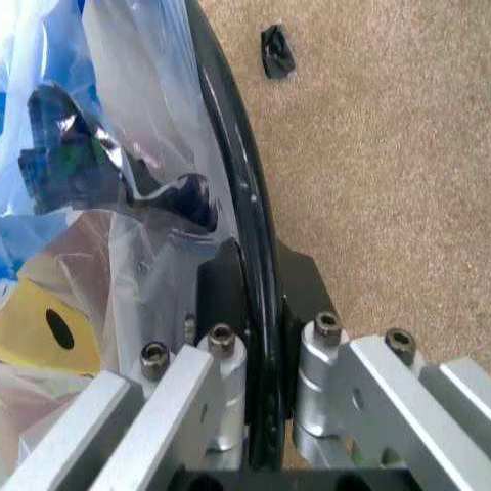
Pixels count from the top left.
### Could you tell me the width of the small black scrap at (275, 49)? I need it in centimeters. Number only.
3.4

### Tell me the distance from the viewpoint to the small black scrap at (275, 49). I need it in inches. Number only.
15.9

